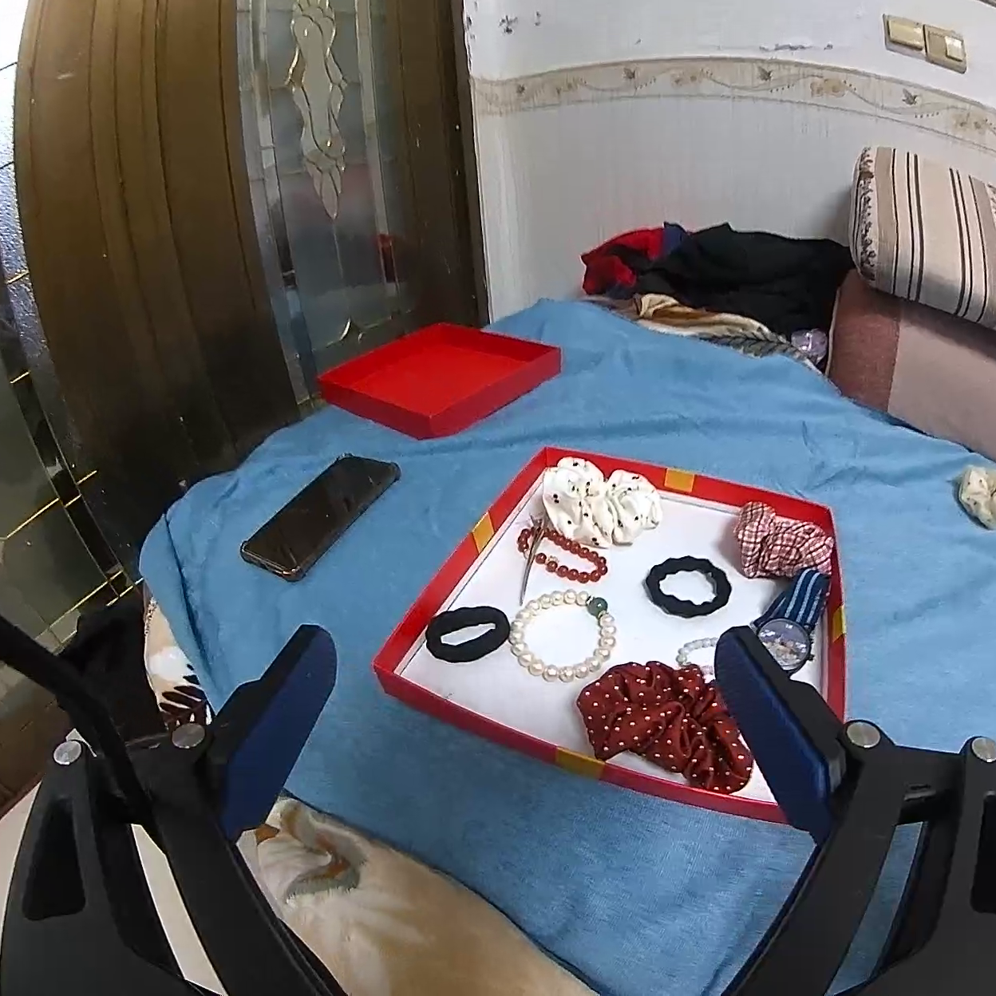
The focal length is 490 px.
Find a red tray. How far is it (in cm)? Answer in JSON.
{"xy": [440, 377], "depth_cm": 64.3}
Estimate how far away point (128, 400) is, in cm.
59.8
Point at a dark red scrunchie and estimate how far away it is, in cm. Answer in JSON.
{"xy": [665, 713], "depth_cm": 21.5}
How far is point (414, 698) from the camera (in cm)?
25.2
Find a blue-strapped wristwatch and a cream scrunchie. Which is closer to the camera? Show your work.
Blue-strapped wristwatch: at (785, 630), depth ≈ 26.9 cm
Cream scrunchie: at (590, 507), depth ≈ 36.4 cm
Compare the depths: 26.9 < 36.4
Closer: blue-strapped wristwatch
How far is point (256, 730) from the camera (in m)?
0.07
